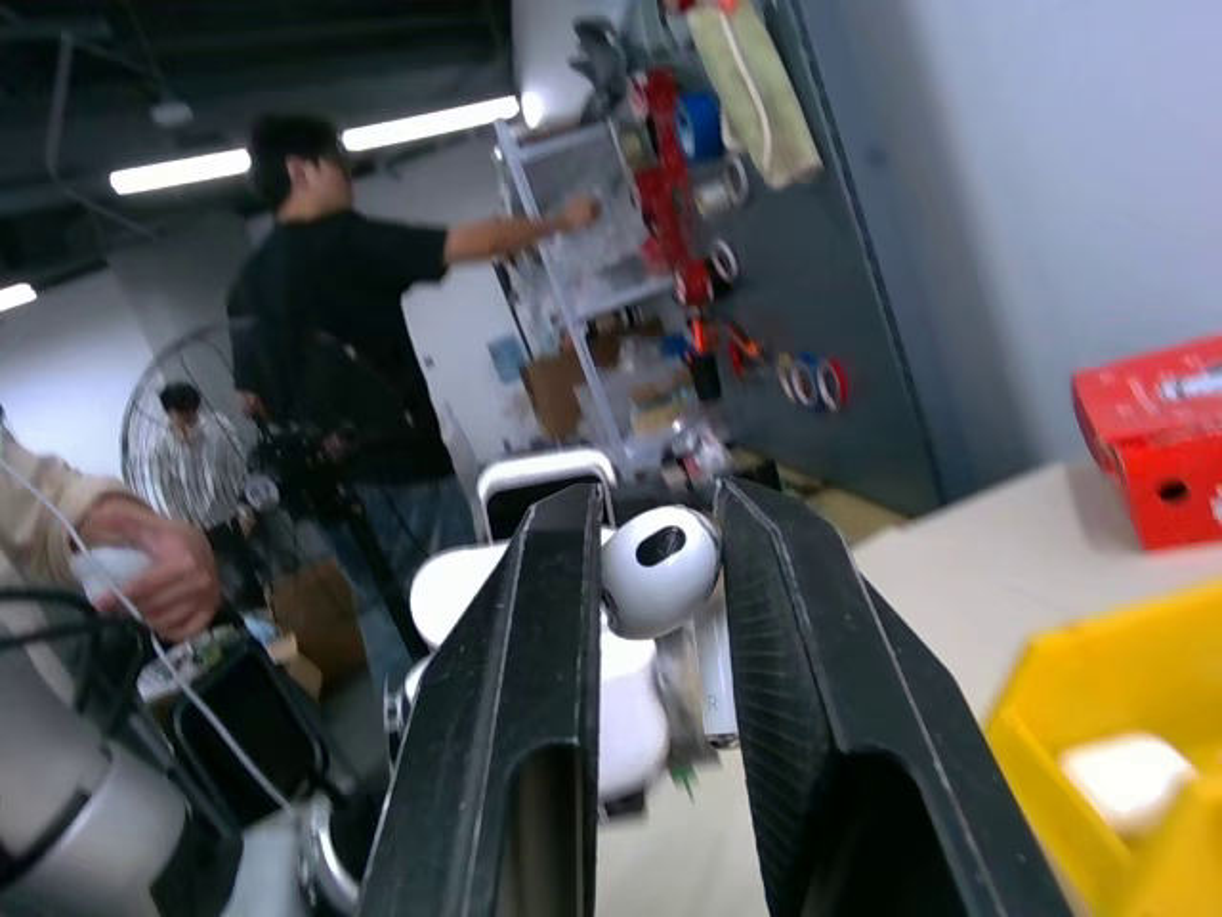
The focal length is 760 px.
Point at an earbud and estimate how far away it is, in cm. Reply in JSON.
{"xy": [659, 562], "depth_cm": 9.5}
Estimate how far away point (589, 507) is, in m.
0.086
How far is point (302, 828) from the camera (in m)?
0.327
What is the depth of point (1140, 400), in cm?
58.6
